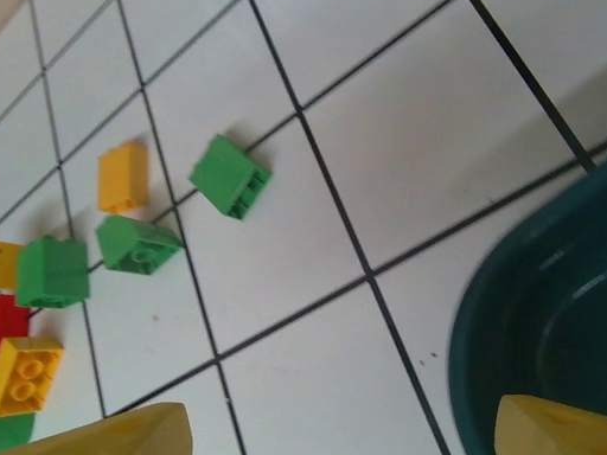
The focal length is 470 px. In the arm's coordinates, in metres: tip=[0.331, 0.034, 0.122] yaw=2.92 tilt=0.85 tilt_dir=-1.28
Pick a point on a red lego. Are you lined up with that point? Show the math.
Red lego: pixel (0, 320)
Where the gripper would land if lowered vertically: (477, 395)
Offset right in the picture ≈ -0.331 m
Offset up in the picture ≈ 0.050 m
Picture right, in the arm's axes = (cos(yaw), sin(yaw)) = (cos(2.92), sin(2.92)) = (-0.976, 0.220)
Picture up, in the arm's axes = (-sin(yaw), cos(yaw)) = (-0.220, -0.976)
Move = offset right × picture right + offset up × picture up = -0.331 × (-0.976, 0.220) + 0.050 × (-0.220, -0.976) = (0.312, -0.122) m
Target = tip + move = (0.331, 0.034) + (0.312, -0.122) = (0.643, -0.088) m
Distance to move = √(0.312² + (-0.122)²) = 0.335 m
Lined up (within 0.02 m)? 0.335 ≥ 0.02, so no
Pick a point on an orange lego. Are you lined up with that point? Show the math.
Orange lego: pixel (26, 361)
Where the gripper would land if lowered vertically: (477, 395)
Offset right in the picture ≈ -0.284 m
Offset up in the picture ≈ 0.020 m
Picture right, in the arm's axes = (cos(yaw), sin(yaw)) = (cos(2.92), sin(2.92)) = (-0.976, 0.220)
Picture up, in the arm's axes = (-sin(yaw), cos(yaw)) = (-0.220, -0.976)
Move = offset right × picture right + offset up × picture up = -0.284 × (-0.976, 0.220) + 0.020 × (-0.220, -0.976) = (0.273, -0.082) m
Target = tip + move = (0.331, 0.034) + (0.273, -0.082) = (0.604, -0.048) m
Distance to move = √(0.273² + (-0.082)²) = 0.285 m
Lined up (within 0.02 m)? 0.285 ≥ 0.02, so no
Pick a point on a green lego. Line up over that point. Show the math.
Green lego: pixel (227, 175)
Where the gripper would land if lowered vertically: (477, 395)
Offset right in the picture ≈ -0.116 m
Offset up in the picture ≈ 0.112 m
Picture right, in the arm's axes = (cos(yaw), sin(yaw)) = (cos(2.92), sin(2.92)) = (-0.976, 0.220)
Picture up, in the arm's axes = (-sin(yaw), cos(yaw)) = (-0.220, -0.976)
Move = offset right × picture right + offset up × picture up = -0.116 × (-0.976, 0.220) + 0.112 × (-0.220, -0.976) = (0.089, -0.135) m
Target = tip + move = (0.331, 0.034) + (0.089, -0.135) = (0.420, -0.101) m
Distance to move = √(0.089² + (-0.135)²) = 0.162 m
Lined up already (within 0.02 m)? 0.162 ≥ 0.02, so no
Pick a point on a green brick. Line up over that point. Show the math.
Green brick: pixel (52, 267)
Where the gripper would land if lowered vertically: (477, 395)
Offset right in the picture ≈ -0.256 m
Offset up in the picture ≈ 0.079 m
Picture right, in the arm's axes = (cos(yaw), sin(yaw)) = (cos(2.92), sin(2.92)) = (-0.976, 0.220)
Picture up, in the arm's axes = (-sin(yaw), cos(yaw)) = (-0.220, -0.976)
Move = offset right × picture right + offset up × picture up = -0.256 × (-0.976, 0.220) + 0.079 × (-0.220, -0.976) = (0.232, -0.133) m
Target = tip + move = (0.331, 0.034) + (0.232, -0.133) = (0.563, -0.099) m
Distance to move = √(0.232² + (-0.133)²) = 0.267 m
Lined up already (within 0.02 m)? 0.267 ≥ 0.02, so no
